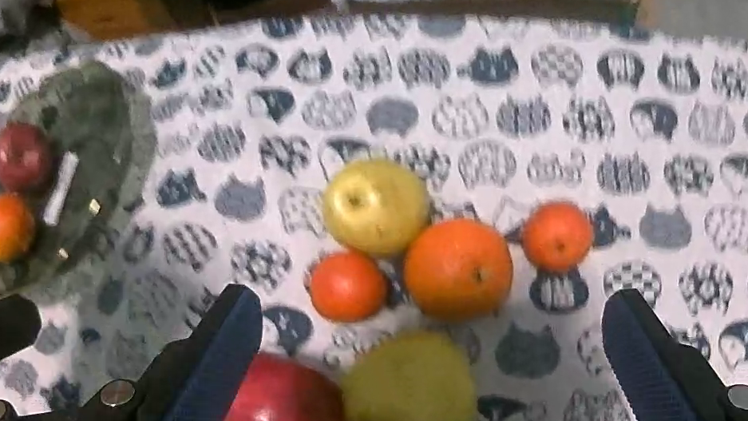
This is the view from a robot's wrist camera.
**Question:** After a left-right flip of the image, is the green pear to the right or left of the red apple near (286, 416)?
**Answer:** Left.

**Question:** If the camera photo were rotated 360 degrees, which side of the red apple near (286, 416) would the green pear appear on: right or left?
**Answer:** Right.

